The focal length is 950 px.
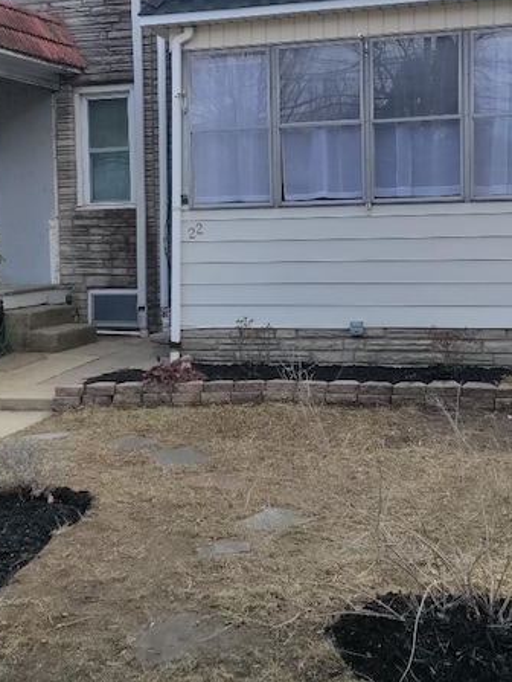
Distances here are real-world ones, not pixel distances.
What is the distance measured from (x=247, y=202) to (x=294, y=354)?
1.49m

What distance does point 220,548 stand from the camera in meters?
4.52

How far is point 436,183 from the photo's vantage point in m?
8.36

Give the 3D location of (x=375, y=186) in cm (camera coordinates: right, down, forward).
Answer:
(108, -139, 848)

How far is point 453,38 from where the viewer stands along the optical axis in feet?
26.7

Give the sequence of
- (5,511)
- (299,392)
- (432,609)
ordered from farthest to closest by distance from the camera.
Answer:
(299,392), (5,511), (432,609)

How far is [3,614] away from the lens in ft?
12.8

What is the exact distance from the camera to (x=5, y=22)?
10519mm

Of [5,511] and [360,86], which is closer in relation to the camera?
[5,511]

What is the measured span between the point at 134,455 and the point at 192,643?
286 cm

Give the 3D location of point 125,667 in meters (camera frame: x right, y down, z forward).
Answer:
(-0.46, 1.15, 3.43)

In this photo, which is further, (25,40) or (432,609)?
(25,40)

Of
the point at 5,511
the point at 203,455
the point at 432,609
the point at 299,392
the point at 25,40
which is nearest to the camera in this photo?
the point at 432,609

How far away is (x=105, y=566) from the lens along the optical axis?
434 centimetres

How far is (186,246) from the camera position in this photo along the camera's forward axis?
895 centimetres

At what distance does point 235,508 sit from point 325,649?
1.72 metres

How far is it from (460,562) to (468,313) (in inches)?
197

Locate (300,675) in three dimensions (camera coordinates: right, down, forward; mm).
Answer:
(152, 1130, 3297)

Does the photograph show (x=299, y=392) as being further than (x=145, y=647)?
Yes

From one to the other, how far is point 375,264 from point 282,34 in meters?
2.28

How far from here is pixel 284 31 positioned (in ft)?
28.0

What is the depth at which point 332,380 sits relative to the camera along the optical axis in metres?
8.05

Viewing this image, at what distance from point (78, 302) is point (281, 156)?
4.56 meters
